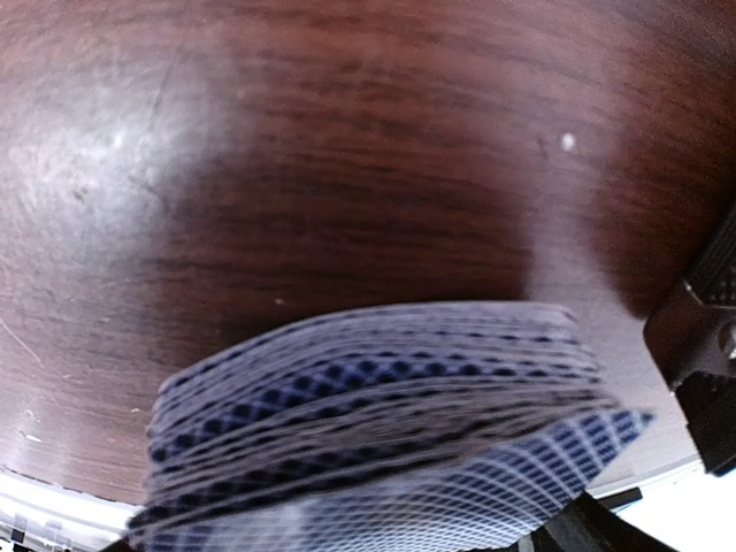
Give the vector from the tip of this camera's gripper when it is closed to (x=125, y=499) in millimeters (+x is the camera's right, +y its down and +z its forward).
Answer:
(-108, 43, 33)

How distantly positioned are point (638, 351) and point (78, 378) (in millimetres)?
120

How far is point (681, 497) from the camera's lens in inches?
11.88

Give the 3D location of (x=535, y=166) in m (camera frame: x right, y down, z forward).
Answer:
(0.018, -0.012, 0.041)

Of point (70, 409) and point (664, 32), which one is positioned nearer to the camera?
point (664, 32)

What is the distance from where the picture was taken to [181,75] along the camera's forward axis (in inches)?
1.20

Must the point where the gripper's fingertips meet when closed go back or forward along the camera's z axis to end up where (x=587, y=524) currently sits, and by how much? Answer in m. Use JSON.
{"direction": "back", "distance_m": 0.037}

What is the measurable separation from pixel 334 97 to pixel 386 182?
0.036 feet

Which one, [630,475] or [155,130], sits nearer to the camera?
[155,130]

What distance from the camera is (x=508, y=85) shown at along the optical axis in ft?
0.113

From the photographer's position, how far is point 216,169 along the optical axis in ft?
0.124

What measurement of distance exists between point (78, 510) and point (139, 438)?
163 millimetres

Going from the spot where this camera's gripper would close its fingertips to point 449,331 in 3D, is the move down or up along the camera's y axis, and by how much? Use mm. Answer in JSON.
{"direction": "up", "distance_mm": 47}

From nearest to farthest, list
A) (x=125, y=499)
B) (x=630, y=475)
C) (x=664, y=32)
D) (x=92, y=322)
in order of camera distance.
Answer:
(x=664, y=32)
(x=92, y=322)
(x=125, y=499)
(x=630, y=475)

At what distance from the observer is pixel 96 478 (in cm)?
10.8

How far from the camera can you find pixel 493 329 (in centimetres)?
5.1

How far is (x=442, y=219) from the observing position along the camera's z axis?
0.148 feet

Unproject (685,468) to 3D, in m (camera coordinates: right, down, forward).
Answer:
(0.266, 0.167, 0.228)

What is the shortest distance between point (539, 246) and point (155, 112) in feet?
0.160

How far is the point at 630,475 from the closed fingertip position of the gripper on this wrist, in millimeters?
182

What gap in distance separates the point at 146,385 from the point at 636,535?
97 millimetres

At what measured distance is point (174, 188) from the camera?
1.52 inches

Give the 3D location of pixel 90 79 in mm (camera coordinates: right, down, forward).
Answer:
(-28, -19, 29)

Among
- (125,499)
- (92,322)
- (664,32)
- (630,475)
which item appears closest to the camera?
(664,32)

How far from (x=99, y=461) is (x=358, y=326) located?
0.364 ft

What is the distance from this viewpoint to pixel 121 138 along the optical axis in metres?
0.034
